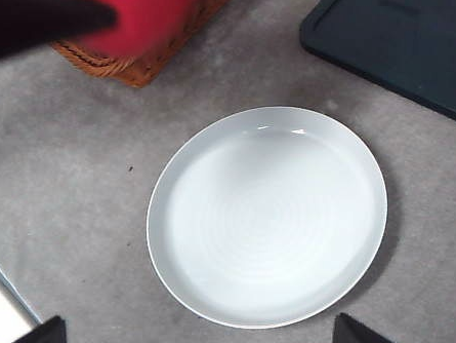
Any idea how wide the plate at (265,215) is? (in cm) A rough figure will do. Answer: About 18 centimeters.
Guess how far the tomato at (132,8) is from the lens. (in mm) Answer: About 231 millimeters.
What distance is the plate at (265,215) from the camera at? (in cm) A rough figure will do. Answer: I'd say 37 centimeters.
